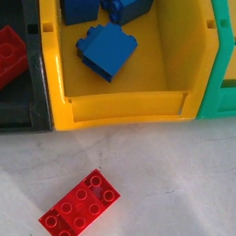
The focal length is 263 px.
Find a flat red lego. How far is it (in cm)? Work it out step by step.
Location: (81, 208)
Endpoints: (51, 234), (109, 182)
Span in pixels = sqrt((109 - 51)^2 + (234 - 182)^2) = 78 px
Real span ≈ 6.3 cm
Depth = focal length * real span / span in pixels = 263 * 6.3 / 78 = 21.2 cm
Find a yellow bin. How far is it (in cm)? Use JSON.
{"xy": [126, 103], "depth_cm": 20.5}
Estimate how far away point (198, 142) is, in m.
0.26
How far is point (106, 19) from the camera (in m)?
0.26
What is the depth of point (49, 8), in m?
0.17
